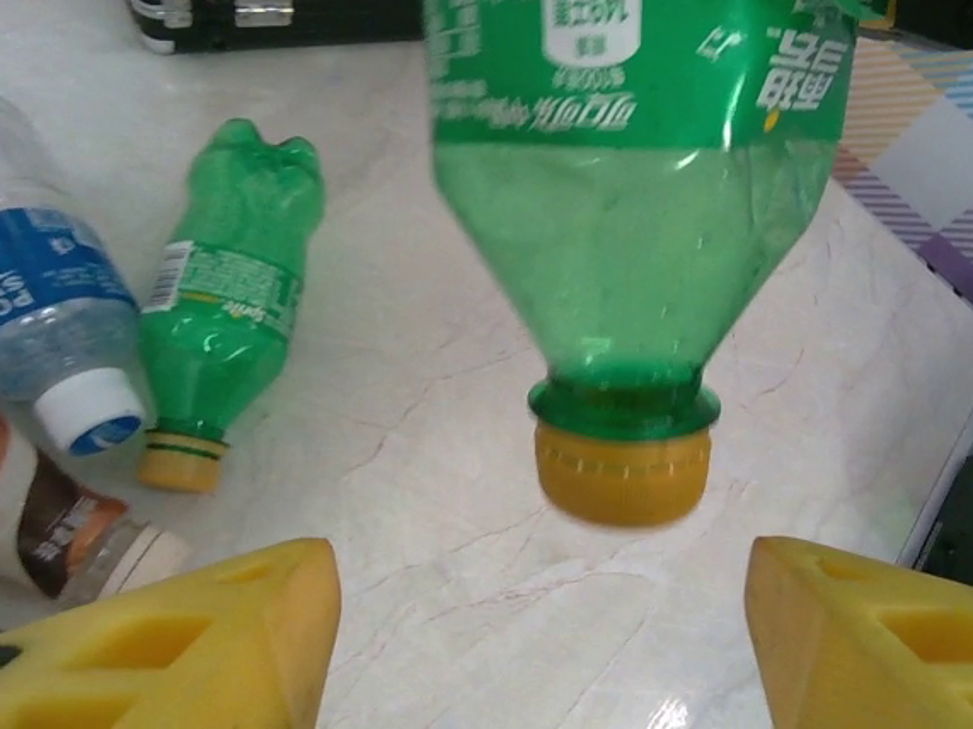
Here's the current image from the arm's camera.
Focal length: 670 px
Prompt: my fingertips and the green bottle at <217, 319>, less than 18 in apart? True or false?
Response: true

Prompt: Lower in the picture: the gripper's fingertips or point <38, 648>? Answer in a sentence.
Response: Point <38, 648> is lower in the picture.

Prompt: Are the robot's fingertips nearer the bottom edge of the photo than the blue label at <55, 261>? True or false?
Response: True.

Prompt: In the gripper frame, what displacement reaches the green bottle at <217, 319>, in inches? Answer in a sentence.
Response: You'd move 5.0 in to the left, 1.7 in down and 6.7 in forward.

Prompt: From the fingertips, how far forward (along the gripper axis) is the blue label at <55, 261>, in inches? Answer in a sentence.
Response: In the pointing direction, the distance still to close between the jaws and the blue label at <55, 261> is 6.4 in.

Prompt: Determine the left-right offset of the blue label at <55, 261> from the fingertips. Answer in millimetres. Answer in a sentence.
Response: The lateral move that lines the hand up with the blue label at <55, 261> is 178 mm to the left.

